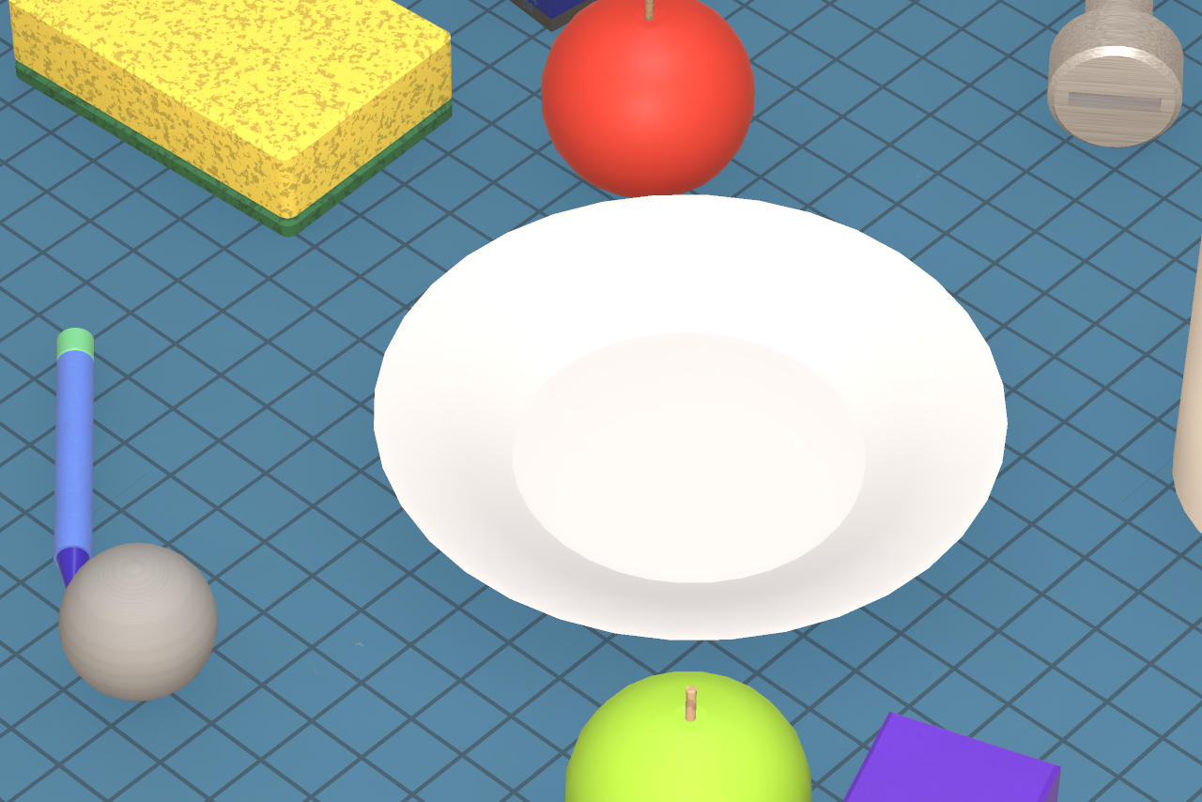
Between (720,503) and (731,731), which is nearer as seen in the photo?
(731,731)

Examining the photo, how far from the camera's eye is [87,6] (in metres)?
1.351

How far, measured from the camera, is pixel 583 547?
1.240 meters

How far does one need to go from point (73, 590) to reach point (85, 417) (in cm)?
8.8

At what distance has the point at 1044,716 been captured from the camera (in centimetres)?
120.5

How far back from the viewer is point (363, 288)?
1.315 meters

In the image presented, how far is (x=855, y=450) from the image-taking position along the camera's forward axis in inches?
49.84

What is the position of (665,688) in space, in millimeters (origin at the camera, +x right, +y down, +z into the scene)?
(15, 69, 1139)

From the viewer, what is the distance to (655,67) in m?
1.304

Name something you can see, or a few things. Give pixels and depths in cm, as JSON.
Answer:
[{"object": "pen", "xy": [73, 452], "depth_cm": 125.5}, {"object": "plate", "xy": [690, 417], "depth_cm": 127.4}]

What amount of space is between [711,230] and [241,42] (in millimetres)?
146

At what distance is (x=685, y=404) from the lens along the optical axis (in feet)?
4.193

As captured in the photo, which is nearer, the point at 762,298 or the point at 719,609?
the point at 719,609

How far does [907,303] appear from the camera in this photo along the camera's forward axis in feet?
4.219

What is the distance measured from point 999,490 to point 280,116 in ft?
0.744

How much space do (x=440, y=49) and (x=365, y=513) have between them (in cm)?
15.8

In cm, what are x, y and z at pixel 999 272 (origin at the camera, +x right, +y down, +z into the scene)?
(11.1, -3.6, 132.1)

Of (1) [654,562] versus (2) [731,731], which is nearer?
(2) [731,731]
